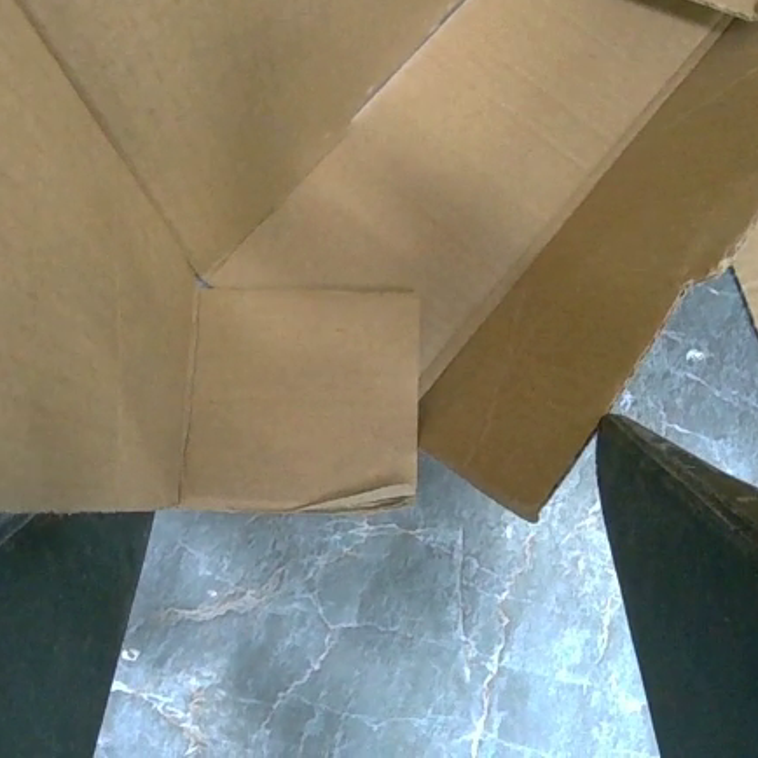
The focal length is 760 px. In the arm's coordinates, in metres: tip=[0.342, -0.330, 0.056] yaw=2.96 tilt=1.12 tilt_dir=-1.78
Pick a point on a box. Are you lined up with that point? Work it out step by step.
Box: pixel (273, 95)
Where the gripper would land, going straight down: (373, 440)
Offset right in the picture: about -0.020 m
Offset up in the picture: about 0.066 m
Picture right, in the arm's axes = (cos(yaw), sin(yaw)) = (cos(2.96), sin(2.96)) = (-0.984, 0.181)
Picture up, in the arm's axes = (-sin(yaw), cos(yaw)) = (-0.181, -0.984)
Move = offset right * picture right + offset up * picture up = -0.020 * (-0.984, 0.181) + 0.066 * (-0.181, -0.984) = (0.008, -0.069) m
Target = tip + move = (0.342, -0.330) + (0.008, -0.069) = (0.350, -0.399) m
Length of the move = sqrt(0.008^2 + (-0.069)^2) = 0.069 m
Lined up (within 0.02 m)? 0.069 >= 0.02, so no
